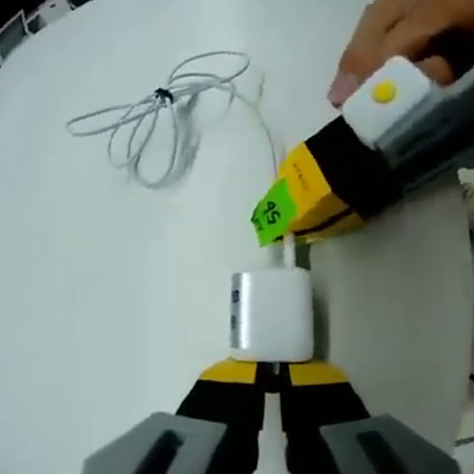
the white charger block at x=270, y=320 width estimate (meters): 0.032
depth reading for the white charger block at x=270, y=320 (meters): 0.095
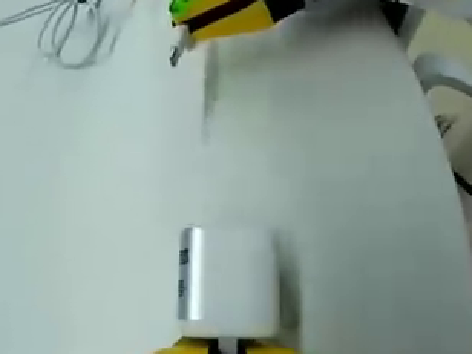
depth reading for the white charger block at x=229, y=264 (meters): 0.098
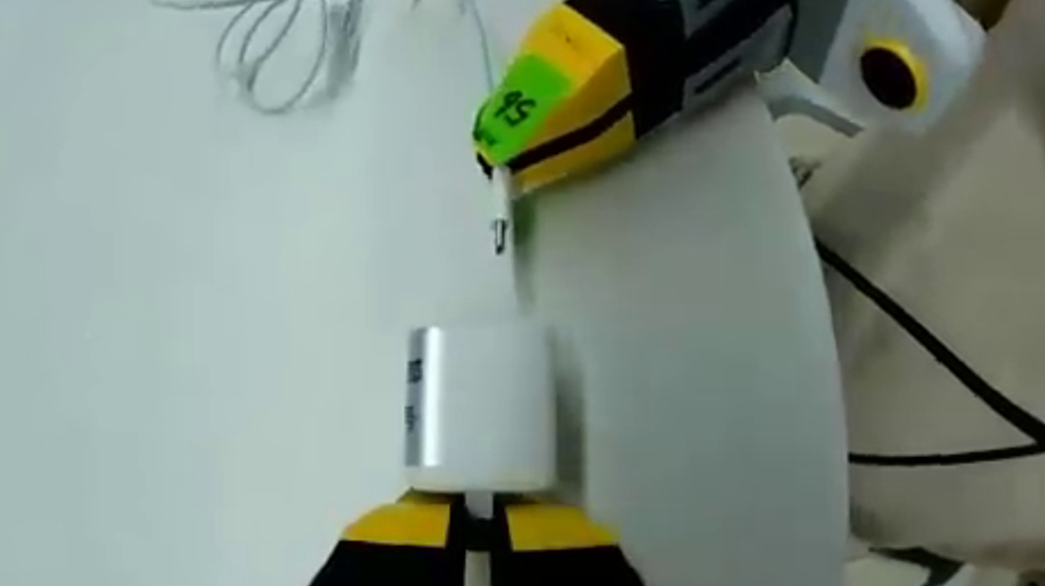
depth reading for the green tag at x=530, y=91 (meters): 0.124
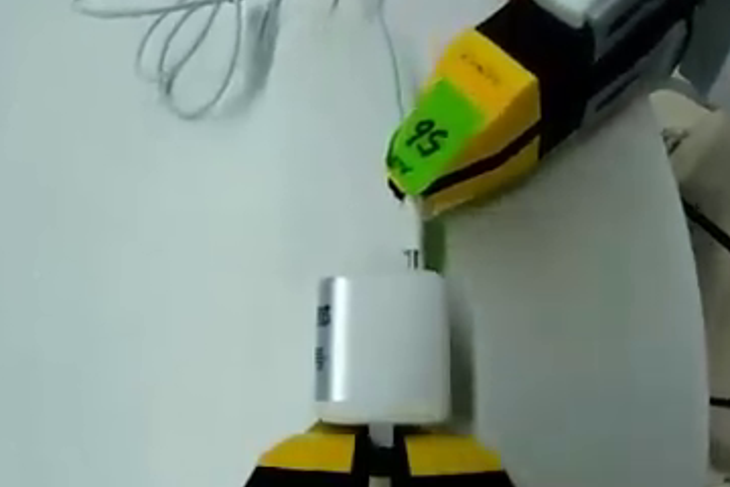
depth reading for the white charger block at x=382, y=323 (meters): 0.104
